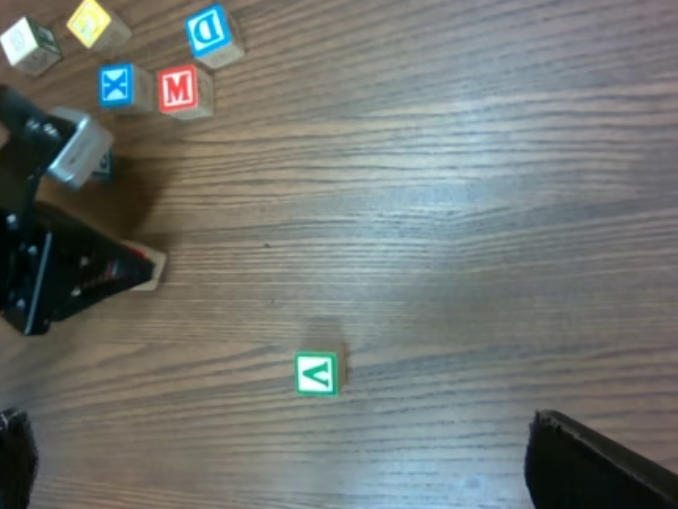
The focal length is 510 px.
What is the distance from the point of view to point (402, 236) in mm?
359

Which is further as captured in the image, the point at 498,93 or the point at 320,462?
the point at 320,462

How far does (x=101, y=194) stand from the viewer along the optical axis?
0.40 m

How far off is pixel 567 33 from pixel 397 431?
11.13 inches

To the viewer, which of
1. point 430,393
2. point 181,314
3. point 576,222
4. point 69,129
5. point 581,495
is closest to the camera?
point 581,495

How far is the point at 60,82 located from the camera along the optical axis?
0.41 m

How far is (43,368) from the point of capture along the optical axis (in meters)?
0.42

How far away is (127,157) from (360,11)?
0.693 ft

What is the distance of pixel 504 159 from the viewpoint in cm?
34.5

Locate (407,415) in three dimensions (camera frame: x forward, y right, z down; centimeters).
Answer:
(36.5, 4.6, 11.2)

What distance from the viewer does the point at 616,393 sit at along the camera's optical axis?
33.9 centimetres

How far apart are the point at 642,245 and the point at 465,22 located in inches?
7.05

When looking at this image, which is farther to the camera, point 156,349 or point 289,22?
point 156,349

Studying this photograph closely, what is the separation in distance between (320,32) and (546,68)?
0.498 feet

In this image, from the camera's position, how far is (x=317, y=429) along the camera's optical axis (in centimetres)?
37.8

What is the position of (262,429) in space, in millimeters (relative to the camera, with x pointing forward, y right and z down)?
(387, -59, 134)

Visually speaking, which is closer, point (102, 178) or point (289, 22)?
point (289, 22)

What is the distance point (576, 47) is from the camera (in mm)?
334

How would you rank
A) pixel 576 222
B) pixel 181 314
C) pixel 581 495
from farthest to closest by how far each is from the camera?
pixel 181 314 > pixel 576 222 > pixel 581 495

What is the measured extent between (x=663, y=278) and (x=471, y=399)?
0.450 feet

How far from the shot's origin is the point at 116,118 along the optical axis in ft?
1.31

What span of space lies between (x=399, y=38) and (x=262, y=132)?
11.5 cm

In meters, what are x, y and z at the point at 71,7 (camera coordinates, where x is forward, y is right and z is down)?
(0.402, -0.225, -0.209)
